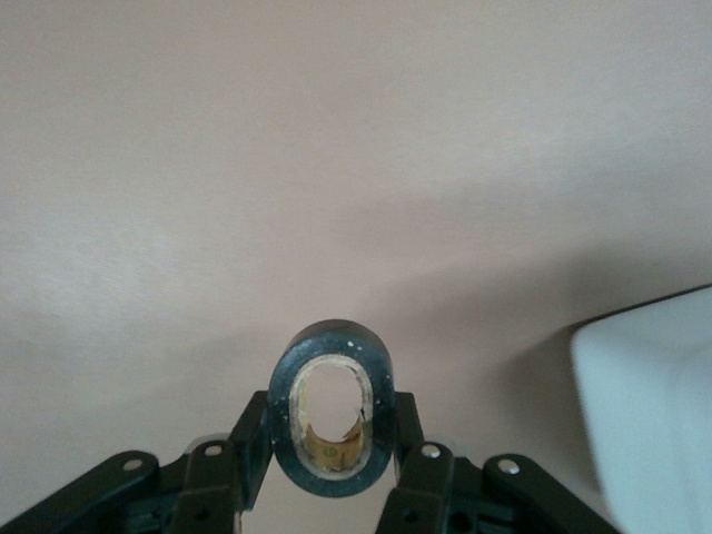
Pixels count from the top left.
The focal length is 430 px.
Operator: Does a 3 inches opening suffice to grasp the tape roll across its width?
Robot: yep
